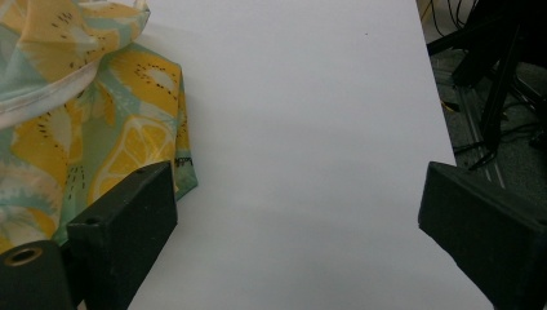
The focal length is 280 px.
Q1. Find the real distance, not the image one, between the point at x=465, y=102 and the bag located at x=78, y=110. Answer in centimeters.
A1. 140.9 cm

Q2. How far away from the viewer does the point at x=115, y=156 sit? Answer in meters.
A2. 0.127 m

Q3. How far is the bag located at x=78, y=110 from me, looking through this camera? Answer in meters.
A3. 0.135 m

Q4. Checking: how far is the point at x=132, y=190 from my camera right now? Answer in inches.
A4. 2.8 in

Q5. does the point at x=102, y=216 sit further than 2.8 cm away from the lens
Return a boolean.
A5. true

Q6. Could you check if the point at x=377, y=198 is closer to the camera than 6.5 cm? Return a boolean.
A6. false

